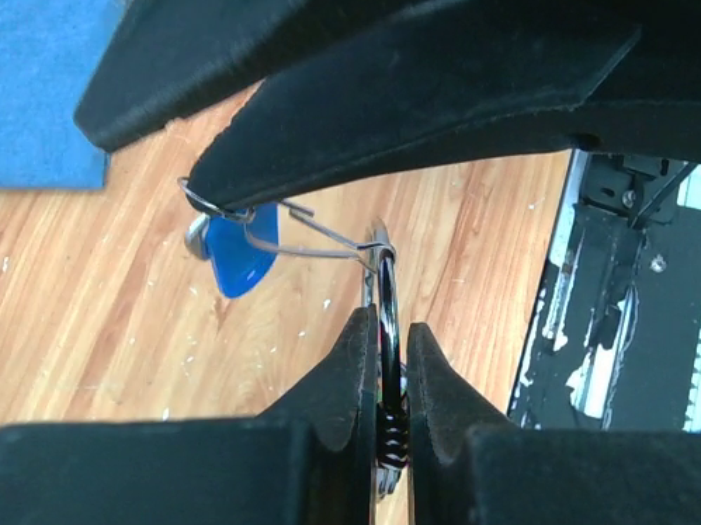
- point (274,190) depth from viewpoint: 109 mm
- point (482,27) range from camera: 88 mm
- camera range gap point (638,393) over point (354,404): 274 mm
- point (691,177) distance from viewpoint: 398 mm
